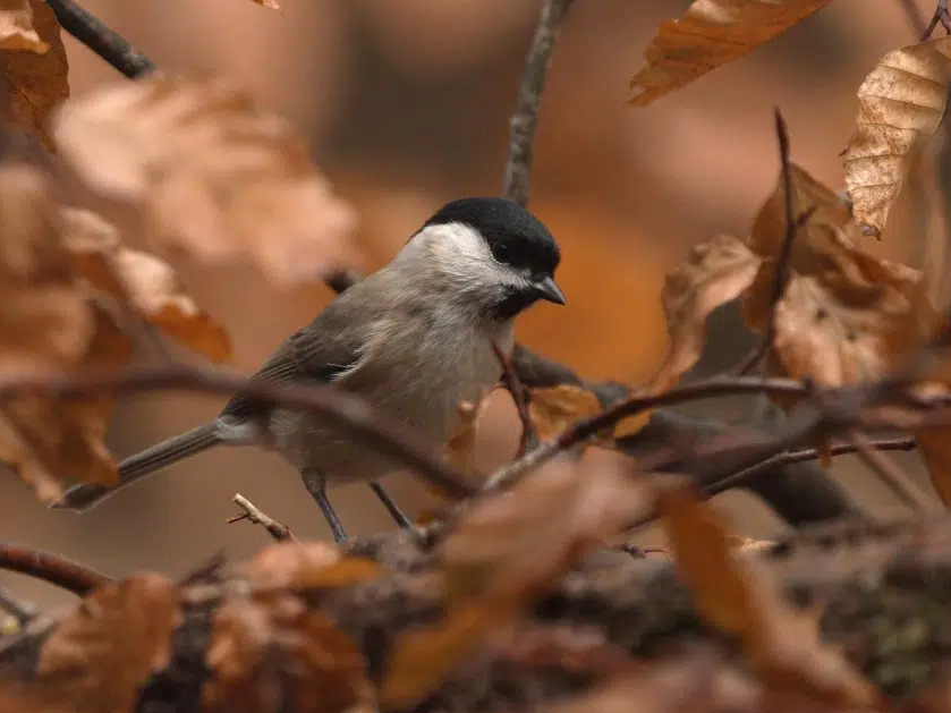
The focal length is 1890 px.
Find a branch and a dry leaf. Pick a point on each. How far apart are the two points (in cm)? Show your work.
Branch: at (195, 382), depth ≈ 32.6 cm
Dry leaf: at (210, 175), depth ≈ 35.1 cm
Difference across the image ≈ 3.8 cm
Depth difference = 35.1 − 32.6 = 2.5 cm
Distance = √(difference across the image² + depth difference²) = √(3.8² + 2.5²) = 4.5 cm
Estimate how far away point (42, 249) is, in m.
0.348
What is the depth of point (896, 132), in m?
0.457
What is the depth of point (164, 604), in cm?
36.0
